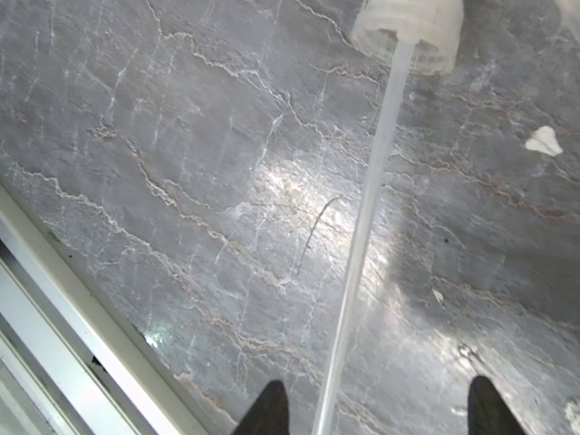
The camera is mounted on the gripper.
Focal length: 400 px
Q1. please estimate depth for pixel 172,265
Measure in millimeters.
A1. Estimated at 188 mm.

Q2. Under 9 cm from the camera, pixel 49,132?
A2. nope

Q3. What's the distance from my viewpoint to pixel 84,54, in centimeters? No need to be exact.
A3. 19 cm from the camera.

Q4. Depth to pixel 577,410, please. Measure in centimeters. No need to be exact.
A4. It's roughly 12 cm from the lens.

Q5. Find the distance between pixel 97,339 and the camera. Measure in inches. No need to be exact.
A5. 8 in from the camera.

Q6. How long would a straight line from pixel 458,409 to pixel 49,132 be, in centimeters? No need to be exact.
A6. The distance is about 21 cm.

